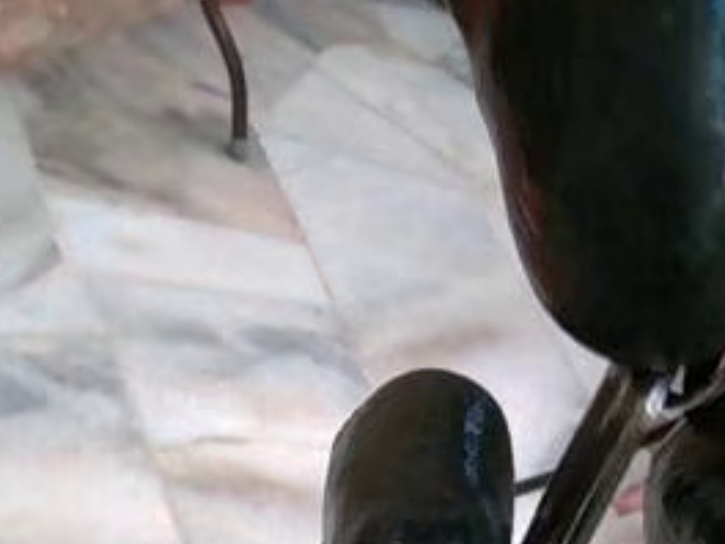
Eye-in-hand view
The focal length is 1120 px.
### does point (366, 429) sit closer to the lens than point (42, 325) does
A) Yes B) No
A

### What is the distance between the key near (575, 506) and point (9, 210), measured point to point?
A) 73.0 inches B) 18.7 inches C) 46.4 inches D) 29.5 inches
C

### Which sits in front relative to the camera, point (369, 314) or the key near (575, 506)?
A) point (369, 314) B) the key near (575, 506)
B

